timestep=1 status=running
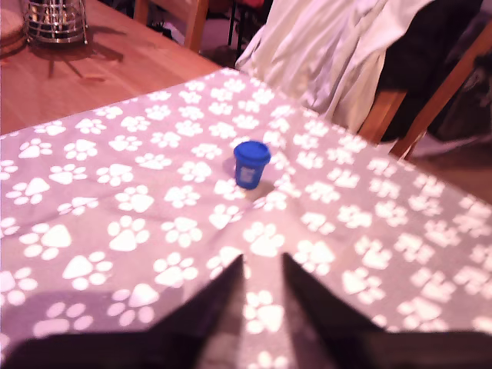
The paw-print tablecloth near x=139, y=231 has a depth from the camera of 281mm.
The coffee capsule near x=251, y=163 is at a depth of 318mm.
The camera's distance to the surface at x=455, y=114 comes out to 2021mm.
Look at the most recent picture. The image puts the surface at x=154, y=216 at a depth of 296mm.
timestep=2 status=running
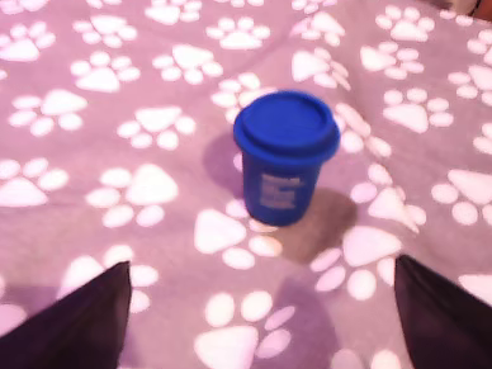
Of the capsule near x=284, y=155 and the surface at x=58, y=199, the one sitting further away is the surface at x=58, y=199.
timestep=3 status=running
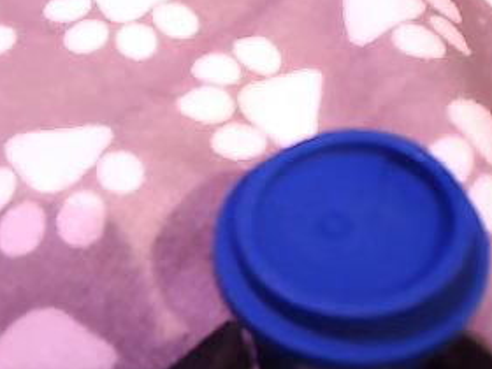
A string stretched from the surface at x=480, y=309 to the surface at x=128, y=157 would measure 74mm.
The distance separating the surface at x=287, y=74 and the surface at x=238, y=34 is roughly 18mm.
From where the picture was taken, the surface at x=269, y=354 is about 105mm away.
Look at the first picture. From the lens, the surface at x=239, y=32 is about 2375mm away.
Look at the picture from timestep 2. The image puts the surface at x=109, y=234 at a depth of 202mm.
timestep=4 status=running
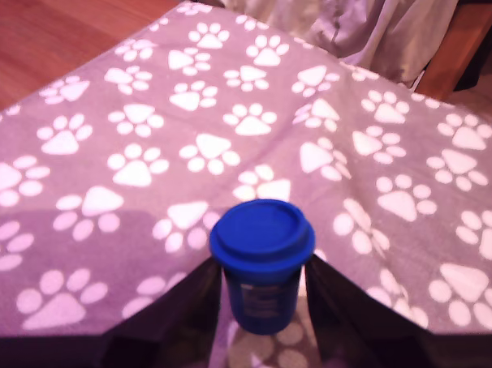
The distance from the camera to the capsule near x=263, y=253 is 107mm.
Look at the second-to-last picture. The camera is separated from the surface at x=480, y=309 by 136mm.
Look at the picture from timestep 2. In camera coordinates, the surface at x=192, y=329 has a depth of 178mm.
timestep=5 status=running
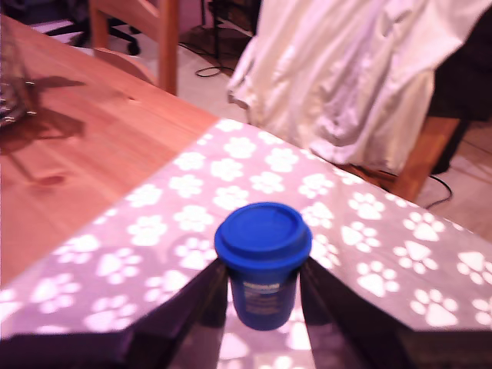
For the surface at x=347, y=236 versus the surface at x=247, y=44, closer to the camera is the surface at x=347, y=236.
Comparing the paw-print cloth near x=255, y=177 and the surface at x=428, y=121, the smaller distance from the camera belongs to the paw-print cloth near x=255, y=177.
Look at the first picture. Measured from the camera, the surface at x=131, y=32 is 658mm away.
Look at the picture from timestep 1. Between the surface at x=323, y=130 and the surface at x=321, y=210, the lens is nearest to the surface at x=321, y=210.
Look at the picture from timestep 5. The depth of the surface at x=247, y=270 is 108mm.
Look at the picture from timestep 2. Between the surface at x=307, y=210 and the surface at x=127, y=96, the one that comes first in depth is the surface at x=307, y=210.
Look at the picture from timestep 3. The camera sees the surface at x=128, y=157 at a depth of 160mm.
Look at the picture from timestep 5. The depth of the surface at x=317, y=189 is 343mm.
